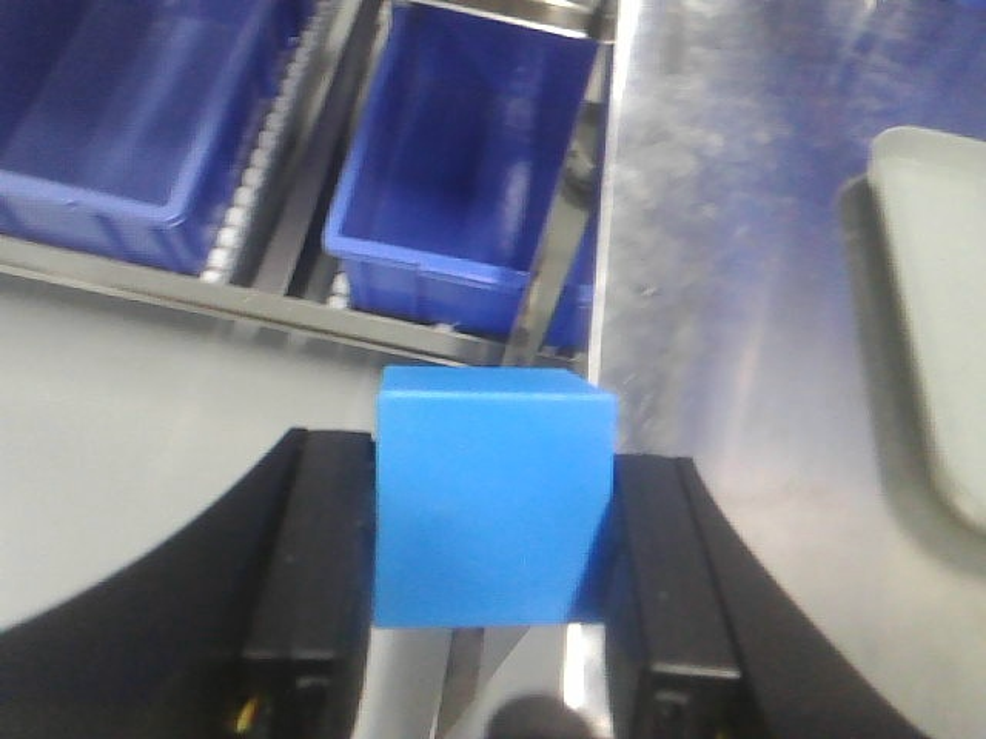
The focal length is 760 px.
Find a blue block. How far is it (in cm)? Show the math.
Pixel: (495, 458)
Opposite edges: (493, 624), (497, 369)
Span in pixels = √((497 − 493)² + (624 − 369)²) = 255 px
True span ≈ 3.7 cm
Distance = focal length × true span / span in pixels = 760 × 3.7 / 255 = 11.0 cm
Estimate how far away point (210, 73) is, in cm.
121.6
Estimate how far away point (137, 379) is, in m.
1.179
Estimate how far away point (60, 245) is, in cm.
103.6
